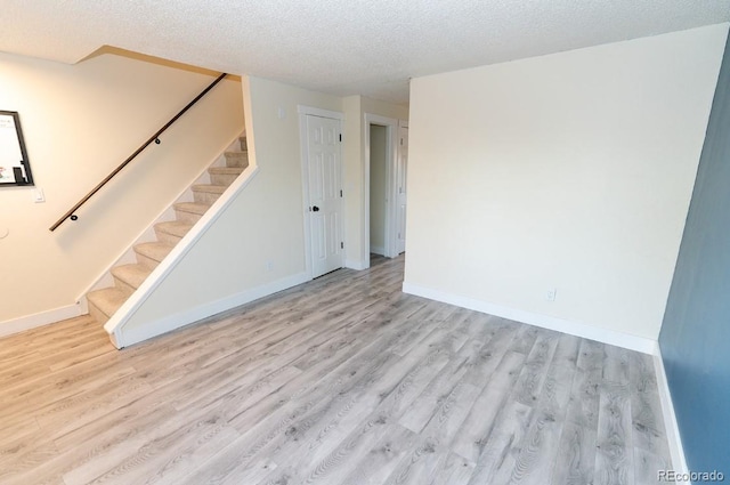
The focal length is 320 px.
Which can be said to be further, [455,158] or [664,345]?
[455,158]

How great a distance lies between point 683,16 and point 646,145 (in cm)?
81

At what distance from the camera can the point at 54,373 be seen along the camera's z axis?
94.5 inches

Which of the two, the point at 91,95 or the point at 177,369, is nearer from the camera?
the point at 177,369

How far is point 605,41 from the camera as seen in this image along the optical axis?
7.93ft

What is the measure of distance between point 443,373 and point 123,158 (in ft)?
12.5

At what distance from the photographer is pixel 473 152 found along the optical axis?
321 centimetres

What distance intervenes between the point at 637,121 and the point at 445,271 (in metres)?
2.06

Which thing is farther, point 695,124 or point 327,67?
point 327,67

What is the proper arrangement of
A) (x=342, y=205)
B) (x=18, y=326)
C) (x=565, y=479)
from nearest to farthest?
(x=565, y=479) → (x=18, y=326) → (x=342, y=205)

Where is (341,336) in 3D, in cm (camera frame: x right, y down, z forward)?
(-21, 85, 294)

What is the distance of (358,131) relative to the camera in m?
4.42

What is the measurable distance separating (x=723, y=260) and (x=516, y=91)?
6.62ft

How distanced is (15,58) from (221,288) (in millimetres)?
2590

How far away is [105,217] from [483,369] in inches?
155

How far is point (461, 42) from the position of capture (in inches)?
96.4

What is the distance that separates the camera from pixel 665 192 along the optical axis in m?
2.40

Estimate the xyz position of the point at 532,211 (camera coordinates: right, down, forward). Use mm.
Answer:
(1545, -285, 2984)

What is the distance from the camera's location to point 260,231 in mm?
3723

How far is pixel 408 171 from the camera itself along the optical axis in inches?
145

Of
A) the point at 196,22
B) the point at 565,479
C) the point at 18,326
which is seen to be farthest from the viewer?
the point at 18,326

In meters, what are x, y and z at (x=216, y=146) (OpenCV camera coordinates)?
(-1.93, -1.24, 4.19)

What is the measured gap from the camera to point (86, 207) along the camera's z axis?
3.24 m
